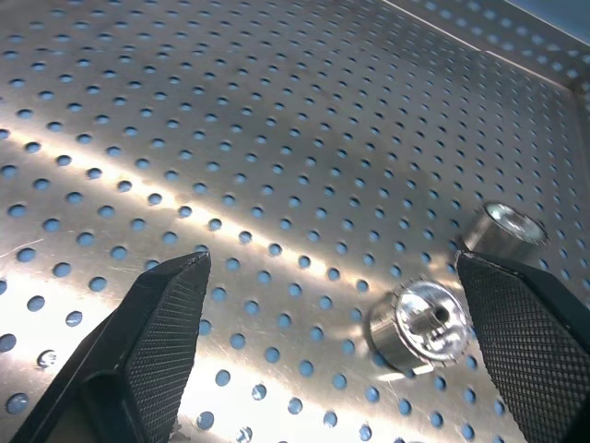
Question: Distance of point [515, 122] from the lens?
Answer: It's about 0.372m away.

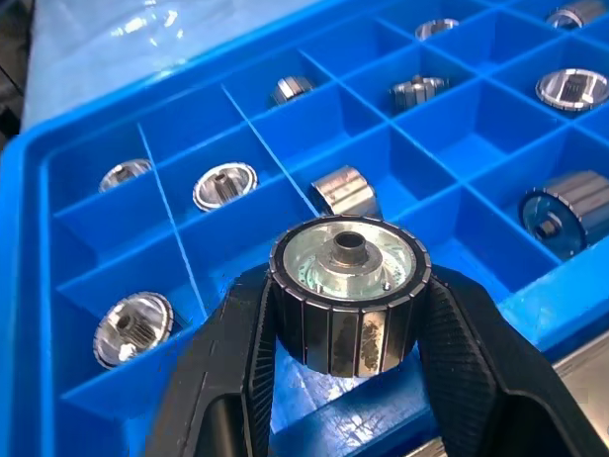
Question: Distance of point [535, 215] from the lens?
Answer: It's about 0.152m away.

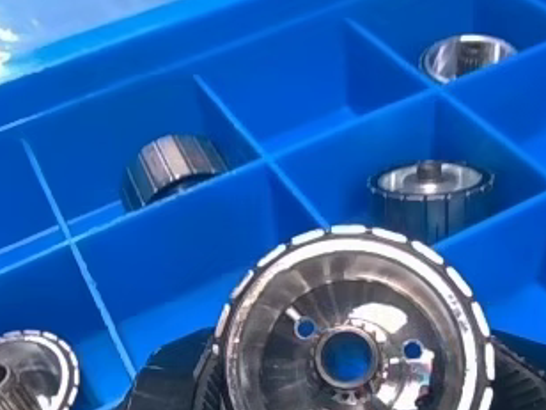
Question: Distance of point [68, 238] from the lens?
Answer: It's about 0.171m away.

